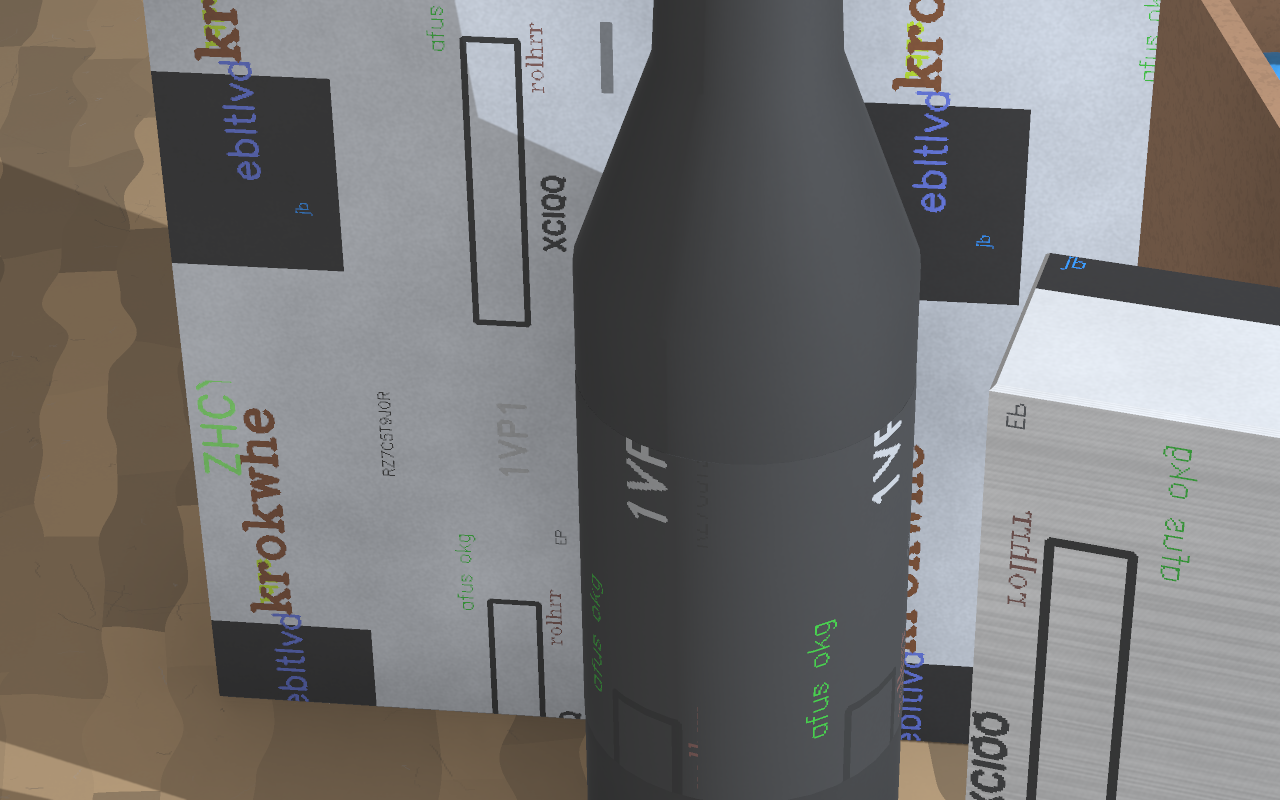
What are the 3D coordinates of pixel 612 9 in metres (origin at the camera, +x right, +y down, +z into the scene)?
(-0.005, -0.070, 0.571)

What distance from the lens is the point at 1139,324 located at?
452 millimetres

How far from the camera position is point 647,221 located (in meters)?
0.529

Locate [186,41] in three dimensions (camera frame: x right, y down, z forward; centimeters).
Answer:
(-8.3, -6.5, 58.5)

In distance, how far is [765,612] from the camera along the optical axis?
55.8 centimetres

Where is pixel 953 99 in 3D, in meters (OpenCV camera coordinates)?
(0.056, -0.054, 0.574)

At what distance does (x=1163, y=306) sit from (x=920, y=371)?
0.152 metres

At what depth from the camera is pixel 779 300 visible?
0.526m

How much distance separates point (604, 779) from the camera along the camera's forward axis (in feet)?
1.967

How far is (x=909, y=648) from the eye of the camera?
64.4 cm

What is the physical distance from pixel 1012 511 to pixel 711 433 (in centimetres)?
9.7

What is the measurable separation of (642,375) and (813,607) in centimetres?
5.5

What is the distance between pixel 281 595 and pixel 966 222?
0.166 meters

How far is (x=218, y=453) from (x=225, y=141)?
0.235ft

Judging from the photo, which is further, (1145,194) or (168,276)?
(168,276)

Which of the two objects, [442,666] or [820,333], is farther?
[442,666]

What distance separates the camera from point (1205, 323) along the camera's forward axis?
0.452 meters

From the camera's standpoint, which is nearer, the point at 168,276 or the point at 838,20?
the point at 838,20

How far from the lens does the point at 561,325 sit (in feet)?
2.001

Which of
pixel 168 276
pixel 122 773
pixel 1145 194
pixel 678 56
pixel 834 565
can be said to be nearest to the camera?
pixel 678 56

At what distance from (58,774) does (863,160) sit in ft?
0.751

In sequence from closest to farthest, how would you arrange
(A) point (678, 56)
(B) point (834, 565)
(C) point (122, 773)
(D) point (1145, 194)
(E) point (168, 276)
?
(A) point (678, 56) < (B) point (834, 565) < (C) point (122, 773) < (D) point (1145, 194) < (E) point (168, 276)

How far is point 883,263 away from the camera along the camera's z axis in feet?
1.755
